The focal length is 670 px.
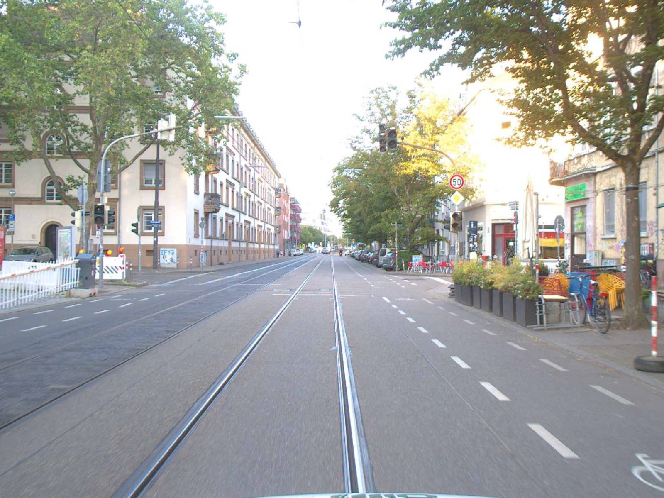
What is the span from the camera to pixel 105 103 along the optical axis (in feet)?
143

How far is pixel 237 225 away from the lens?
2874 inches

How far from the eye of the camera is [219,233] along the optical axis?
201 ft

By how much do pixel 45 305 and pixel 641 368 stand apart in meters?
14.3

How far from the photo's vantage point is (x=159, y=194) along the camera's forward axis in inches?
1778

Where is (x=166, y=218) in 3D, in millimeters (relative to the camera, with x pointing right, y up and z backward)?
(-11952, 2088, -48722)

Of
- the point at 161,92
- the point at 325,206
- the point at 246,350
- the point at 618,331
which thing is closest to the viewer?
the point at 246,350

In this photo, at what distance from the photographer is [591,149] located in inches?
1091

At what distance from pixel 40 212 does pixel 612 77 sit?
143 feet

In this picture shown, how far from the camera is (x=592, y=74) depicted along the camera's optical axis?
1342 centimetres

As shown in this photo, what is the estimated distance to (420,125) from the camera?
50452 millimetres

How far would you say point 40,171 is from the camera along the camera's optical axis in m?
48.7

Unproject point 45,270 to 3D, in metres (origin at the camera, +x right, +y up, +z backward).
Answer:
(-8.73, -0.63, -20.65)

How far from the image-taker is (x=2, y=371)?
26.1ft

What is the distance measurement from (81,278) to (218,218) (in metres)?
38.0

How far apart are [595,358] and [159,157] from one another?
129 ft

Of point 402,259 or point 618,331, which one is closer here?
point 618,331

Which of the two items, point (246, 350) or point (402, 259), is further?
point (402, 259)

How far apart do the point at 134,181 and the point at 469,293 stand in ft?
113

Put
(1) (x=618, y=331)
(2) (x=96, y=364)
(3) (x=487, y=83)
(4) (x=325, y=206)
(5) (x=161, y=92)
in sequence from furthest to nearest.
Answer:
(4) (x=325, y=206) → (5) (x=161, y=92) → (3) (x=487, y=83) → (1) (x=618, y=331) → (2) (x=96, y=364)

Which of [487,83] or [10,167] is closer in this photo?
[487,83]

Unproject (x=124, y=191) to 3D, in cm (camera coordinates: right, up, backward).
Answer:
(-1497, 393, -4869)

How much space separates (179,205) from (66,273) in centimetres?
2696
